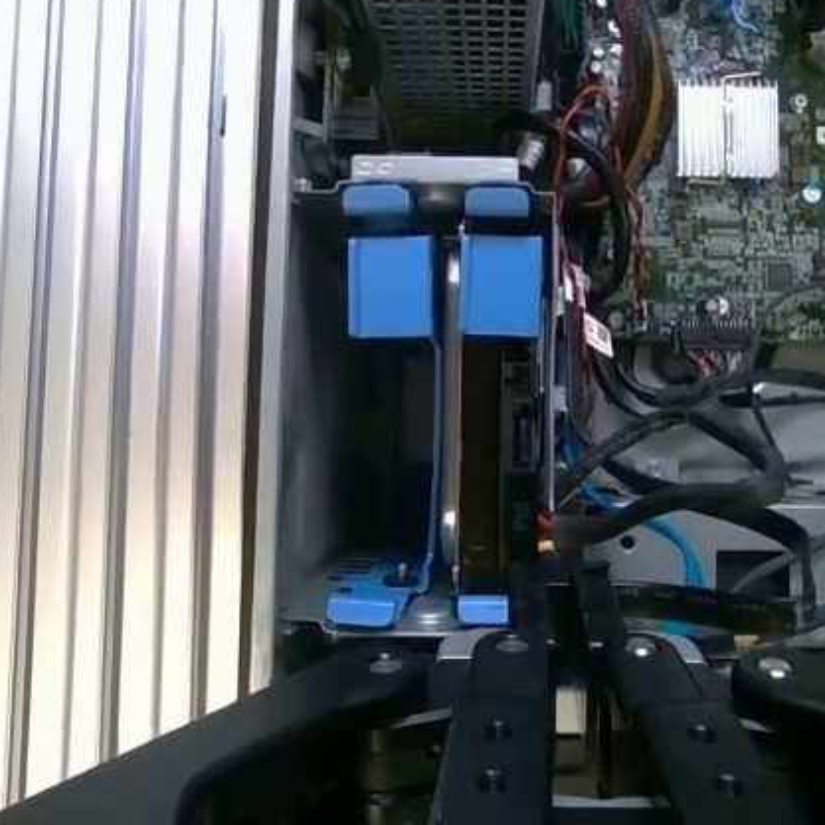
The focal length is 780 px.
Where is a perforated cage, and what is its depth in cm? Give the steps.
Pixel: (459, 22)
Edges: (384, 52), (537, 52)
Apparent span = 537 - 384 = 153 px
True span: about 5.0 cm
Depth = focal length * true span / apparent span = 780 * 5.0 / 153 = 25.5 cm
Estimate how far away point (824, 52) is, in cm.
34.8
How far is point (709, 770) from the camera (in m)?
0.074
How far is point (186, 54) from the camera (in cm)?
37.4
